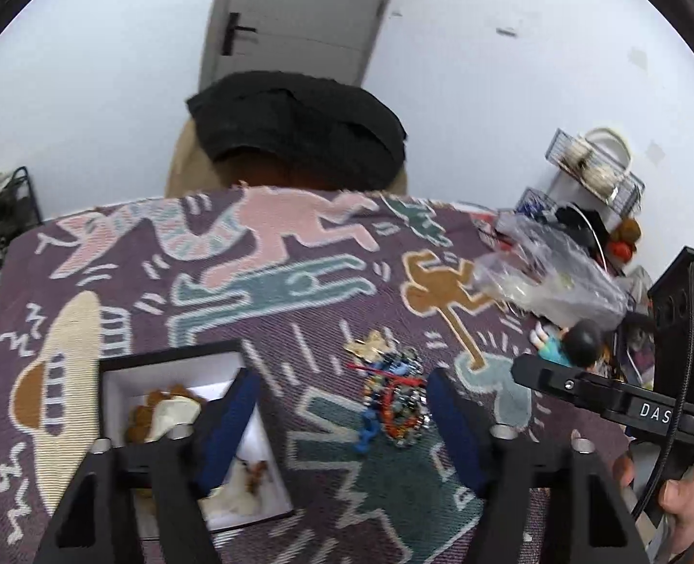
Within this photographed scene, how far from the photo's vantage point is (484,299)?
0.386 meters

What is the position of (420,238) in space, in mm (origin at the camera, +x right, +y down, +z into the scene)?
(112, -66, 446)

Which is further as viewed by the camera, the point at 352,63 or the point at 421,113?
the point at 352,63

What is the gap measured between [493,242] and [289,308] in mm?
427

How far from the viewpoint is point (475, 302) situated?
37.4 centimetres

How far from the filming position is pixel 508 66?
28.11 inches

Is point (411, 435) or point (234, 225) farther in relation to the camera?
point (234, 225)

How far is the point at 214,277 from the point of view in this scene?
0.941 ft

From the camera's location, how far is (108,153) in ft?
3.445

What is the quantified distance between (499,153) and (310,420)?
3.329ft

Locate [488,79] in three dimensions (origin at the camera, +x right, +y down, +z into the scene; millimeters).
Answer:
(512, -737, 801)

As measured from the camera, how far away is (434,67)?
3.262 feet

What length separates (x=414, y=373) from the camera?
0.824ft

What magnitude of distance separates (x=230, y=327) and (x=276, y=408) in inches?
3.37

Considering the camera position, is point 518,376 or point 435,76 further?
point 435,76

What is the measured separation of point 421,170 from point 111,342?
4.140 ft

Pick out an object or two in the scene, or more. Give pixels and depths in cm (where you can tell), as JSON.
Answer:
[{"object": "black garment", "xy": [299, 137], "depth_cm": 54.5}, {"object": "crumpled white tissue", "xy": [176, 414], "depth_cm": 16.3}, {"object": "brown bead bracelet", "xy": [144, 422]}, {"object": "crumpled clear plastic bag", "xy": [550, 277]}]

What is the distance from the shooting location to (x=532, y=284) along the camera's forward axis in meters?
0.373
